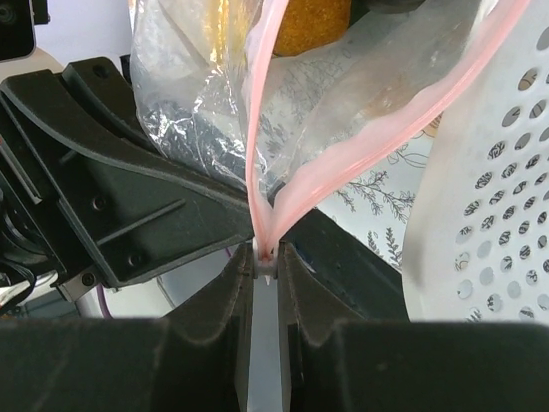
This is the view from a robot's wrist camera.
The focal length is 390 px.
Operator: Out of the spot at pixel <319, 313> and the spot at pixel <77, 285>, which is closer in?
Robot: The spot at pixel <319, 313>.
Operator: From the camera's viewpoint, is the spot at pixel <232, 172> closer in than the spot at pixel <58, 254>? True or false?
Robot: True.
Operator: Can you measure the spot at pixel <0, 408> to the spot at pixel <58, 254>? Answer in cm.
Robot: 16.4cm.
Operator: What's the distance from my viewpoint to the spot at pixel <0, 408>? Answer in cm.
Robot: 2.9cm.
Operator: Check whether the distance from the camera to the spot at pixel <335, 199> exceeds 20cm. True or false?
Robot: True.
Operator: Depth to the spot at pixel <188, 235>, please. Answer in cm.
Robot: 16.2cm.
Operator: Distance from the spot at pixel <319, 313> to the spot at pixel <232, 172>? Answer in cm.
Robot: 7.5cm.
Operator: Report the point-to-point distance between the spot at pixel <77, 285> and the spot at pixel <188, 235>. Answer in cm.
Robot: 6.1cm.
